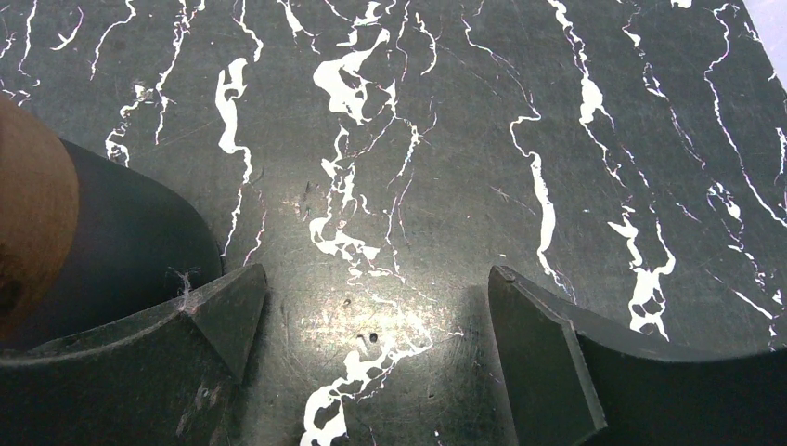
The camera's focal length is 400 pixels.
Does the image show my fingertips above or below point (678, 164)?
The fingertips appear below point (678, 164) in the image.

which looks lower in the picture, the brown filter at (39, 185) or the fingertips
The fingertips are lower in the picture.

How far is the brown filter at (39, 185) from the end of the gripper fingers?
Around 98 millimeters, I'd say.

